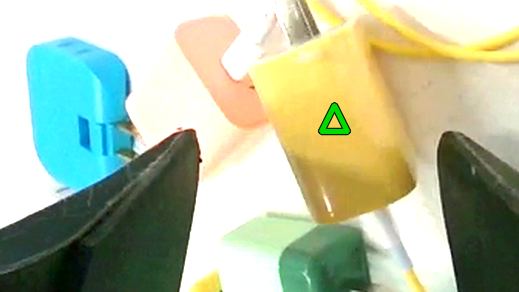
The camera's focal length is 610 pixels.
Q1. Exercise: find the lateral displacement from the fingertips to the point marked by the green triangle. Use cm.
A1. 0.4 cm right

